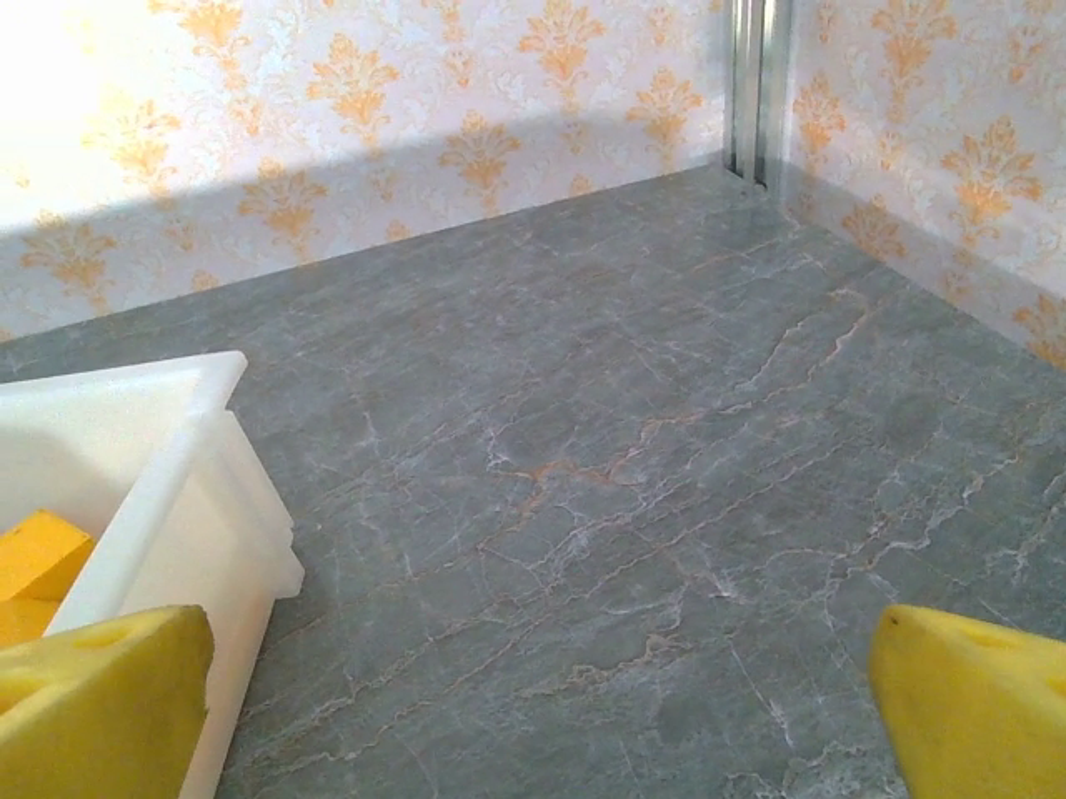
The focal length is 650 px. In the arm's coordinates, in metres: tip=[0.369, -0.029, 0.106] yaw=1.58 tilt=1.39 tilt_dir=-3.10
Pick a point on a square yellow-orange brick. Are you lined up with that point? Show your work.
Square yellow-orange brick: pixel (45, 550)
Going straight down, the gripper lands: below the picture
Offset right in the picture ≈ -0.168 m
Offset up in the picture ≈ 0.082 m
Picture right, in the arm's axes = (cos(yaw), sin(yaw)) = (cos(1.58), sin(1.58)) = (-0.009, 1.000)
Picture up, in the arm's axes = (-sin(yaw), cos(yaw)) = (-1.000, -0.009)
Move = offset right × picture right + offset up × picture up = -0.168 × (-0.009, 1.000) + 0.082 × (-1.000, -0.009) = (-0.080, -0.169) m
Target = tip + move = (0.369, -0.029) + (-0.080, -0.169) = (0.289, -0.198) m
Length of the move = √((-0.080)² + (-0.169)²) = 0.187 m
Lined up (within 0.02 m)? 0.187 ≥ 0.02, so no
